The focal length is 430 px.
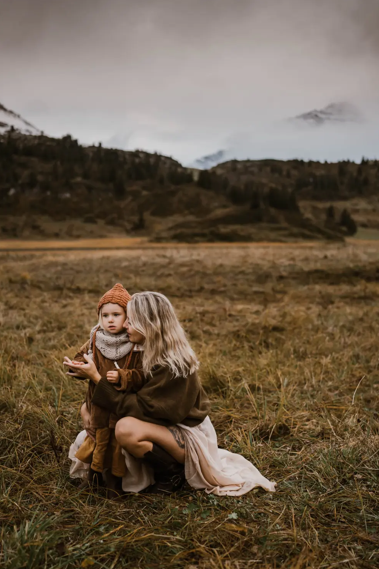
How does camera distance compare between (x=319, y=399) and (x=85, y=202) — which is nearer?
(x=319, y=399)

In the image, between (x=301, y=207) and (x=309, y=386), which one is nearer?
(x=309, y=386)

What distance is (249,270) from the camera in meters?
13.5

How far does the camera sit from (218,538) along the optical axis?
2.30 metres

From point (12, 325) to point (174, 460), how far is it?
507 cm

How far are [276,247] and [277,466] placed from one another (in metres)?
19.3

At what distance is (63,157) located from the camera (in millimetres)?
35117

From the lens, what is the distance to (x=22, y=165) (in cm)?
3150

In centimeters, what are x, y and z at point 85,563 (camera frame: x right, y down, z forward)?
(-49, 132, 204)

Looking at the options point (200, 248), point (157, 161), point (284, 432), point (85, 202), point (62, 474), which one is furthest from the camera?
point (157, 161)

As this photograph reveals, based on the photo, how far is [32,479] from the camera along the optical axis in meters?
3.02

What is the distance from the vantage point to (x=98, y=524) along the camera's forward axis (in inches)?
96.0

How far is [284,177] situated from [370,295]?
1210 inches

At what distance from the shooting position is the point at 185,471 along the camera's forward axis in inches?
109

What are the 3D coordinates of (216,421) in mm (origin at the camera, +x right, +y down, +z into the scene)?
(255, 1271, 4020)

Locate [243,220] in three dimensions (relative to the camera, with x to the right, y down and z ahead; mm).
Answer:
(3475, -4160, 28079)

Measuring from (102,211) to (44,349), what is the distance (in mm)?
22753

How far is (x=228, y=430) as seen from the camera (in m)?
3.81

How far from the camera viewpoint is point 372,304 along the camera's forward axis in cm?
939

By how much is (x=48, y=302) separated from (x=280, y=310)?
15.9ft

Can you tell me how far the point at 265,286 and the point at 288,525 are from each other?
30.6 feet

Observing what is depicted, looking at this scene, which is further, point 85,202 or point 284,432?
point 85,202

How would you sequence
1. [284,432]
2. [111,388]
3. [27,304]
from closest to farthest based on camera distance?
[111,388], [284,432], [27,304]
